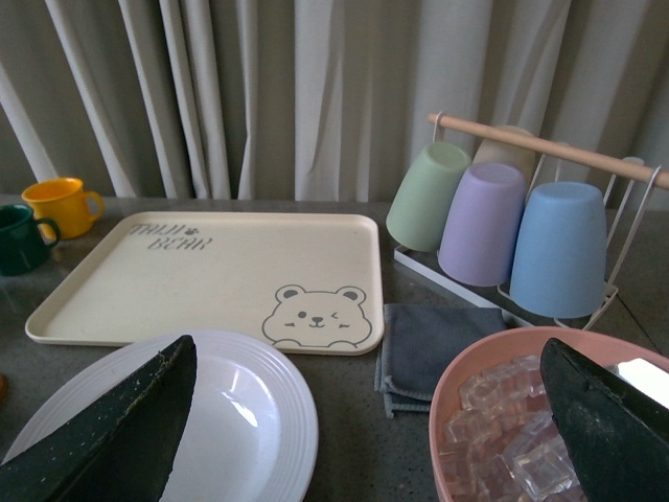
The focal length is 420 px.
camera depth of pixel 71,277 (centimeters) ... 51.1
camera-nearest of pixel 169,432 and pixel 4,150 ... pixel 169,432
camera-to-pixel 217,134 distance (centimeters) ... 63.7
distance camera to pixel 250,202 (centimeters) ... 69.4
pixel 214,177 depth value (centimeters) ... 68.4
